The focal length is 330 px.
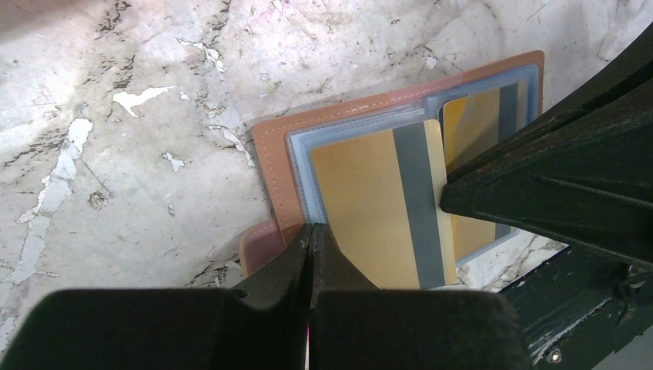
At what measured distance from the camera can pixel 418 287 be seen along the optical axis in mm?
172

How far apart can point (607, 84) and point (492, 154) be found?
0.043 metres

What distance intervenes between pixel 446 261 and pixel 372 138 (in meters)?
0.076

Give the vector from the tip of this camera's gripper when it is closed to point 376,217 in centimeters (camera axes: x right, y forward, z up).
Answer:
(2.9, 0.5, 0.5)

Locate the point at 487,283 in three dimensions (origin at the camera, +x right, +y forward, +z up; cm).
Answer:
(10.0, 21.0, -6.0)

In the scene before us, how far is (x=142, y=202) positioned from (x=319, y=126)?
3.02 inches

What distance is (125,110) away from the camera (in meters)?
0.120

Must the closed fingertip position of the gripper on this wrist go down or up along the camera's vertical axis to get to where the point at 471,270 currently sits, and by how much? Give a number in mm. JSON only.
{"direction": "down", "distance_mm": 31}

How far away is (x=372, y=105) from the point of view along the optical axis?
0.491 ft

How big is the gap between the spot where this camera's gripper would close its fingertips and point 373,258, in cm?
3.4

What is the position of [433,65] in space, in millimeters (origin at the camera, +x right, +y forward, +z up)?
(51, 164, 61)

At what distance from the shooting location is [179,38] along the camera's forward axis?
4.79 inches

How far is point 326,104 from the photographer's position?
0.483 feet

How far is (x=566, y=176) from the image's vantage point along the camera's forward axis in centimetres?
11.9

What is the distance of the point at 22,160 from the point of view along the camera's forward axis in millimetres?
112

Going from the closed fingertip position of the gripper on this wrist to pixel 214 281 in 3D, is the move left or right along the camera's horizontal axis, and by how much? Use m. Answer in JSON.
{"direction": "left", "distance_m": 0.043}

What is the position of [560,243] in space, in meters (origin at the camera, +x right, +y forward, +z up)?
(0.160, 0.230, -0.038)

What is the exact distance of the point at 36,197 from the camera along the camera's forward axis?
0.115 metres

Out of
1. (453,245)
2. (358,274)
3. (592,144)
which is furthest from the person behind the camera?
(453,245)

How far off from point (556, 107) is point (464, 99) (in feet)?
0.137

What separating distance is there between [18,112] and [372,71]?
13.3 cm

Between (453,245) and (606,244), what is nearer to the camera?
(606,244)

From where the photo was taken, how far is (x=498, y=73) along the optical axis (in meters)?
0.171

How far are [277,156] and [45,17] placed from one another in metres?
0.088

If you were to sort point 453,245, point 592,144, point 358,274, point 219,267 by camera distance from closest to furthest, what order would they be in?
point 358,274, point 592,144, point 219,267, point 453,245

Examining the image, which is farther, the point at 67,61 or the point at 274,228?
the point at 274,228

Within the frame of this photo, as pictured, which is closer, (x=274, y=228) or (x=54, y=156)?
(x=54, y=156)
